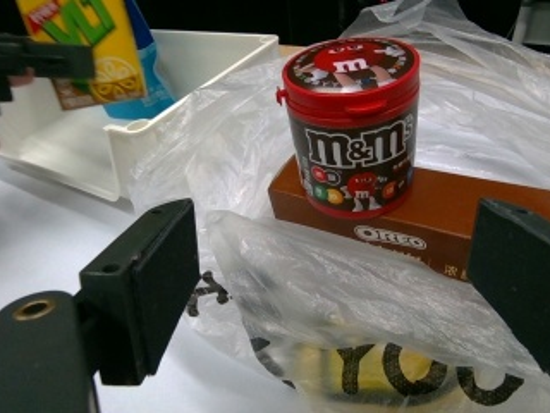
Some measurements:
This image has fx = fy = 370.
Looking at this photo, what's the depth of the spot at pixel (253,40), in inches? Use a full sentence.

The spot at pixel (253,40) has a depth from the camera of 14.9 in.

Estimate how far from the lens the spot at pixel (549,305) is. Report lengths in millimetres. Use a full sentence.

Looking through the camera, the spot at pixel (549,305) is about 69 mm away.

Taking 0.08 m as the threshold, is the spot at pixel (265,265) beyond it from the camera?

Yes.

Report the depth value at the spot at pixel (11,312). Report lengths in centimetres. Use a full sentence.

The spot at pixel (11,312) is at a depth of 6.2 cm.

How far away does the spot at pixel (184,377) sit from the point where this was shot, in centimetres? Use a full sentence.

In this image, the depth of the spot at pixel (184,377) is roughly 20.8 cm.

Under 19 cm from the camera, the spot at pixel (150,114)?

No.

